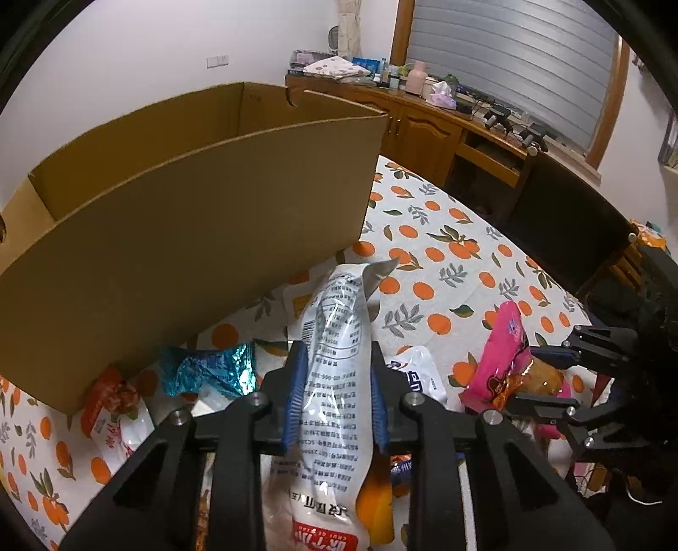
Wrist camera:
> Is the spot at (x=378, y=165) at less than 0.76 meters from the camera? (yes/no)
Yes.
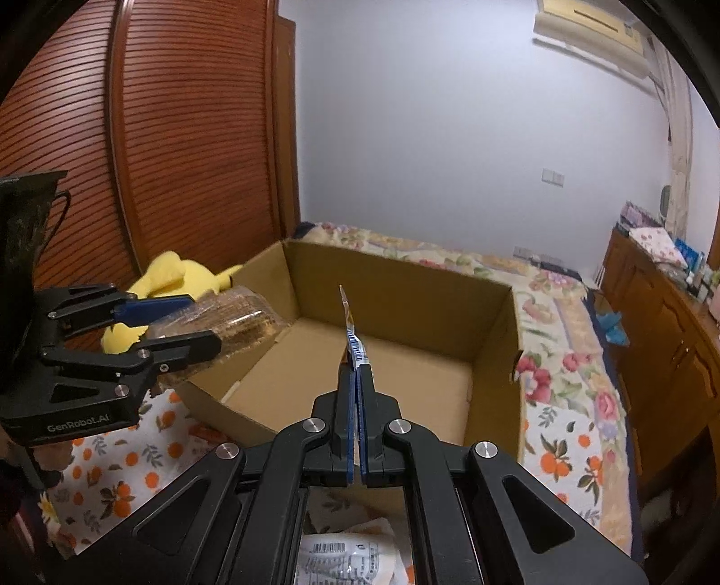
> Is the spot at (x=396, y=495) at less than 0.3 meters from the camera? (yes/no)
Yes.
